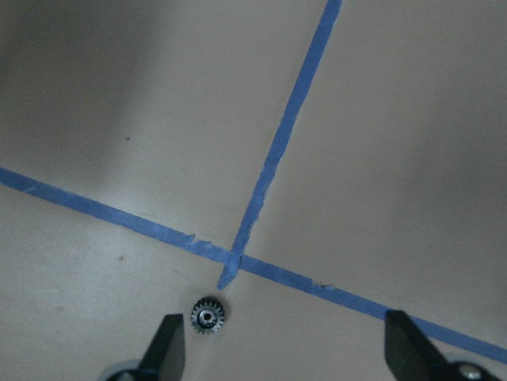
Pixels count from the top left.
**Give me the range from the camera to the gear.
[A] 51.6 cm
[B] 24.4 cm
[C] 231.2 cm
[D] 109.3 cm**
[B]

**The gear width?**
2.2 cm.

